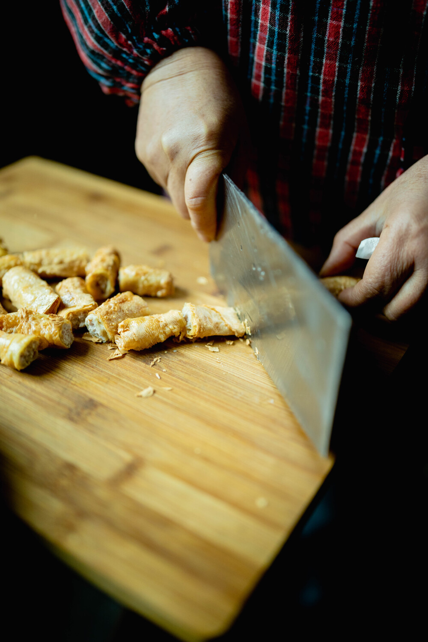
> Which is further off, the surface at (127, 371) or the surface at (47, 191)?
the surface at (47, 191)
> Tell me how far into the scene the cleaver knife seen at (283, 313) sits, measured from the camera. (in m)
0.395 m
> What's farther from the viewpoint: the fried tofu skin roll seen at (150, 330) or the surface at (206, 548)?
the fried tofu skin roll seen at (150, 330)
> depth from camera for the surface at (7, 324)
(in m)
0.448 m
